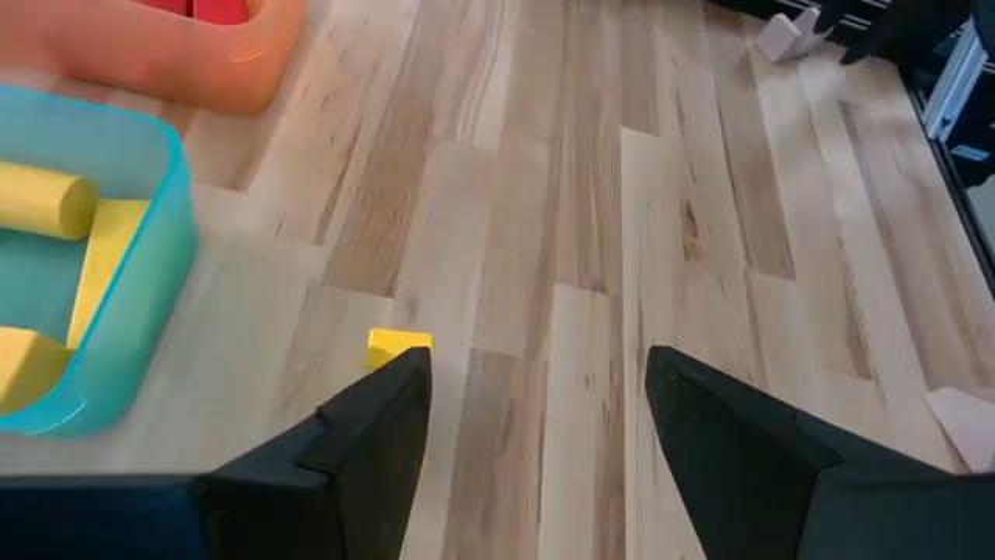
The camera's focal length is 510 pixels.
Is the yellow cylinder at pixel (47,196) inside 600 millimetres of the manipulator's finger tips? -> yes
